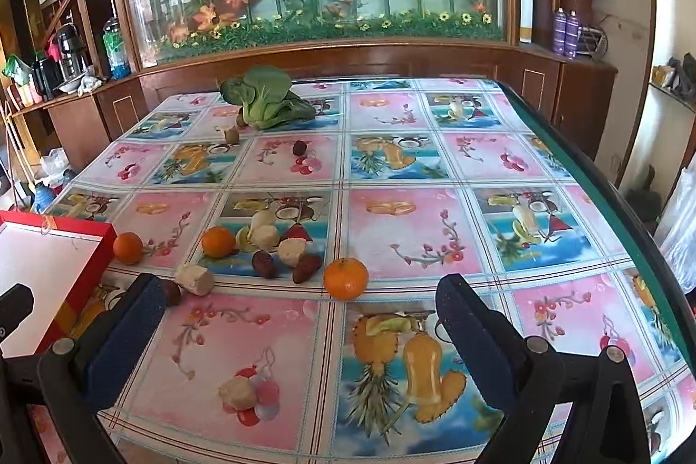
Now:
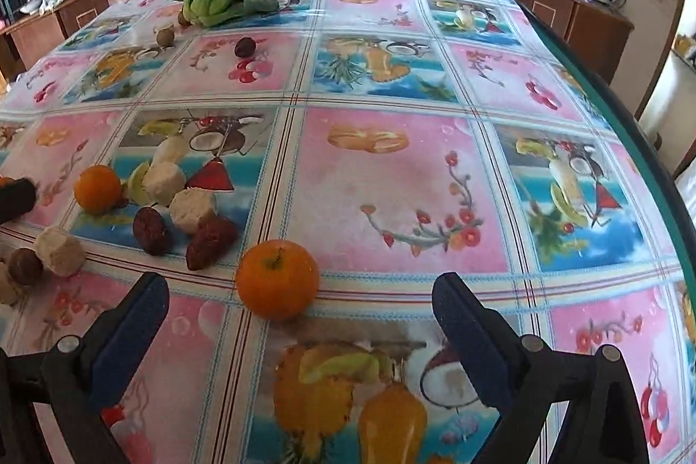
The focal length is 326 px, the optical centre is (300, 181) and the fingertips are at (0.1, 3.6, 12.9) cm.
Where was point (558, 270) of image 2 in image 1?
[517, 270]
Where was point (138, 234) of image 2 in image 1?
[257, 267]
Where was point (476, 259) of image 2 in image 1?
[461, 267]
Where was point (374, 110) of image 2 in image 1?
[393, 189]
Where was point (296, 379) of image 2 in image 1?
[364, 334]
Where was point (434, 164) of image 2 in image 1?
[433, 218]
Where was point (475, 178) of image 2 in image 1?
[459, 224]
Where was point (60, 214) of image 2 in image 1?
[182, 259]
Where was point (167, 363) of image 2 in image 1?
[285, 335]
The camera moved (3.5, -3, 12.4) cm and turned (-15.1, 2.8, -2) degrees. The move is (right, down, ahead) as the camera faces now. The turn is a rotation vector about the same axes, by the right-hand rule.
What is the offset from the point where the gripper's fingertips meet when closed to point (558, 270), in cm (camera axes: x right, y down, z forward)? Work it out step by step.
In image 1: (517, 270)
Lens distortion: large, but it mostly cancels out here
Corrected for the turn = (517, 270) rotated by (15.1, -2.8, 2) degrees = (486, 187)
Parallax in y = 187 - 270 = -83 px
Pixels from centre = 187 - 181 = 6 px
Depth = (focal length * move down - pixels from centre * move ahead) / parallax = (326 * (-3) - 6 * 12.4) / (-83) = (-978 - 74.4) / (-83) = -1052.4 / (-83) = 12.7 cm
Right of the camera ≈ 13.6 cm
Down from the camera ≈ 4.7 cm
From the fingertips = (right, down, depth) - fingertips = (13.6, 4.7, 12.7) - (0.1, 3.6, 12.9) = (13.5, 1.1, -0.2) cm
Would the fingertips close on that exact spot? no
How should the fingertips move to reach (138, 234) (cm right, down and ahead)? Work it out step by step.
In image 1: (257, 267)
Lens distortion: too large to triangulate
Depth by eye ≈ 15.9 cm
Right of the camera ≈ -8.8 cm
Down from the camera ≈ 2.9 cm
From the fingertips = (right, down, depth) - fingertips = (-8.8, 2.9, 15.9) - (0.1, 3.6, 12.9) = (-8.9, -0.7, 3.0) cm
Would the fingertips close on that exact spot? no
